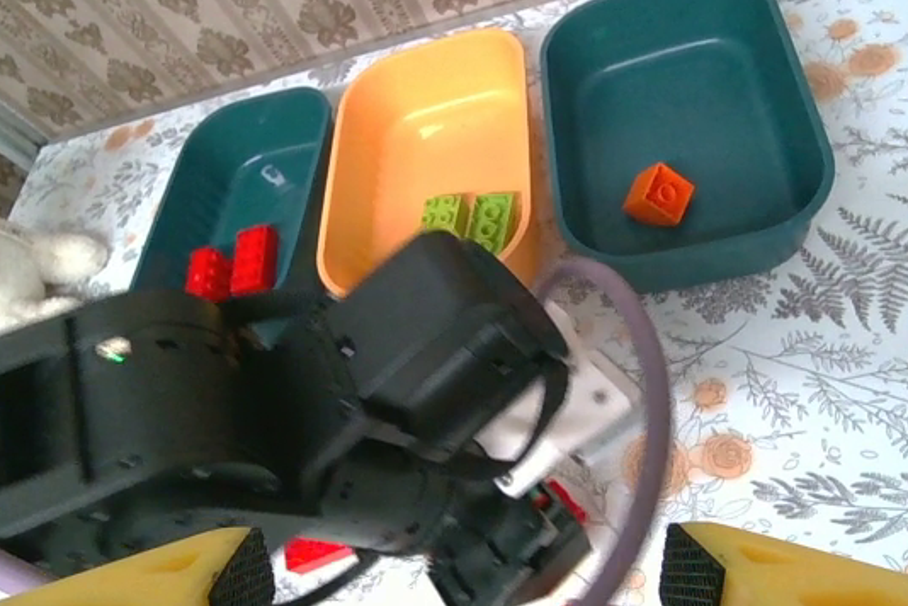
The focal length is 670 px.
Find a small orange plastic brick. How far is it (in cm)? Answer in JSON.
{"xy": [660, 193], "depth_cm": 45.6}
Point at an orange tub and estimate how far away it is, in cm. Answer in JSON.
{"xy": [432, 123], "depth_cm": 60.4}
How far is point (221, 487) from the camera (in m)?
0.175
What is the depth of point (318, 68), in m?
0.721
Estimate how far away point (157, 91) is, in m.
0.830
